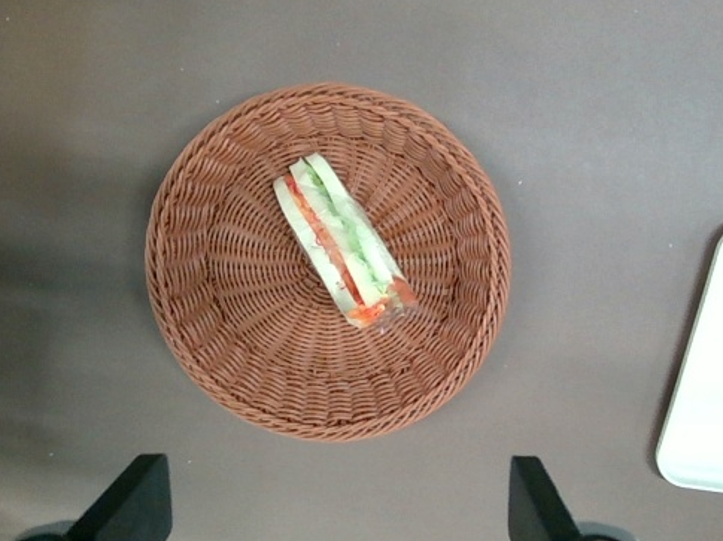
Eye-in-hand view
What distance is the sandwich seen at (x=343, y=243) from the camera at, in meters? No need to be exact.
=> 0.42 m.
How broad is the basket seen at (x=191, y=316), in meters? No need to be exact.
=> 0.29 m.
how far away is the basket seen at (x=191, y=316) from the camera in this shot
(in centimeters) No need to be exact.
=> 50 cm.
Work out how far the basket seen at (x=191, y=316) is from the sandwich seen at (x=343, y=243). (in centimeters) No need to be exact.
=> 17 cm.
